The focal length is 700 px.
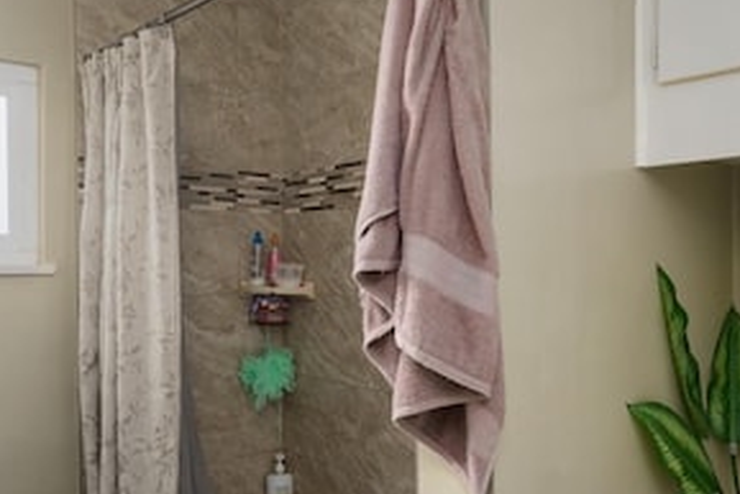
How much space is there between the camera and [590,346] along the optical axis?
1.23 m

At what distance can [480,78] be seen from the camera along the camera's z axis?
1.03 m

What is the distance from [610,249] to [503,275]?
31 cm

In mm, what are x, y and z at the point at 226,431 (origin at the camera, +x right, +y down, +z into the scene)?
(-528, 670, 2476)

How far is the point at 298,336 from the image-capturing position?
2.57 m

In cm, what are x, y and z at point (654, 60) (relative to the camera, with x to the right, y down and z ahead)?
(50, -33, 132)

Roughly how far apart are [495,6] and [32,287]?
65.0 inches

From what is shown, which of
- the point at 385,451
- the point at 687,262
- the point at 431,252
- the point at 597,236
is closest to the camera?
the point at 431,252

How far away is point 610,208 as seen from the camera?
4.22ft

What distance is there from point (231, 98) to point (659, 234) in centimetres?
161

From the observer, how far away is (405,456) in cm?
219

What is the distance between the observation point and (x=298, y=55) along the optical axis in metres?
2.59

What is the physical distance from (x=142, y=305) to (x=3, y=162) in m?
0.67

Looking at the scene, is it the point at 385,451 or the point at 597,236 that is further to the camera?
the point at 385,451

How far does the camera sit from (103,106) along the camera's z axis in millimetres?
2042

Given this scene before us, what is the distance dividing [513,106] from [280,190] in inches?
64.1

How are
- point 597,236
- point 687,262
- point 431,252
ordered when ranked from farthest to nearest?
point 687,262
point 597,236
point 431,252

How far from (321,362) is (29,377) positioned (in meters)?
0.97

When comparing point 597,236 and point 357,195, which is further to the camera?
point 357,195

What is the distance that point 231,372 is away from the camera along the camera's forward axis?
2.49 meters

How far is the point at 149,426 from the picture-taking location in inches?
74.1

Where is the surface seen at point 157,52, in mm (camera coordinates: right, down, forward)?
(-597, -538, 1906)
